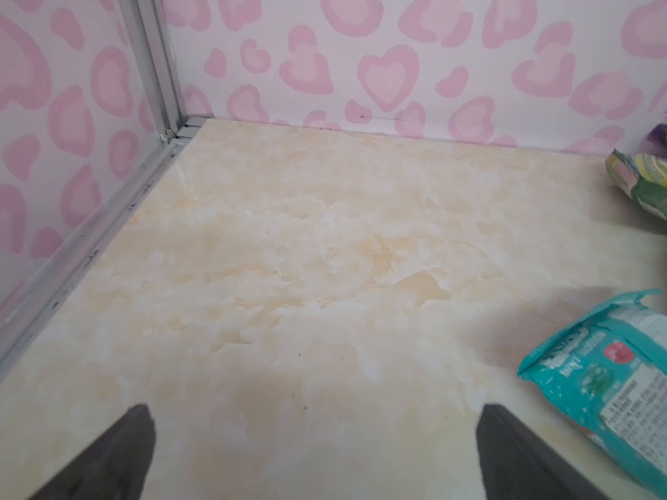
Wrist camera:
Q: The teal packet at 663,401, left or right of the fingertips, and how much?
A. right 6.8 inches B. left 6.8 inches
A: A.
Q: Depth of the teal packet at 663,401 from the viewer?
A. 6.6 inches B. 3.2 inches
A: A.
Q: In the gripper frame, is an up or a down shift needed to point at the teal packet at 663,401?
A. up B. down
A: B.
